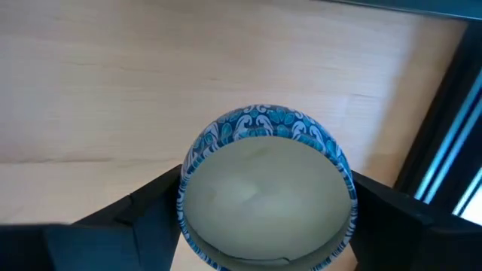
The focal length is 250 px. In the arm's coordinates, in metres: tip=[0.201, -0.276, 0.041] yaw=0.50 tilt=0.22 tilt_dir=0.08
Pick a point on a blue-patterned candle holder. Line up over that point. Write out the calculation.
Blue-patterned candle holder: pixel (265, 189)
Going straight down, the gripper lands at: (263, 176)
Offset right in the image ≈ -0.007 m
Offset up in the image ≈ 0.013 m, after correcting for the viewing angle (in raw pixels, the point is below the landing spot)
Image right, in the arm's axes = (cos(yaw), sin(yaw)) = (cos(0.50), sin(0.50)) = (0.878, 0.479)
Image up, in the arm's axes = (-sin(yaw), cos(yaw)) = (-0.479, 0.878)
Move = offset right · image right + offset up · image up = -0.007 · (0.878, 0.479) + 0.013 · (-0.479, 0.878) = (-0.012, 0.008) m
Goal = tip + move = (0.201, -0.276) + (-0.012, 0.008) = (0.189, -0.268) m
Length of the move = √((-0.012)² + 0.008²) = 0.014 m
Already lined up (within 0.02 m)? 0.014 < 0.02, so yes
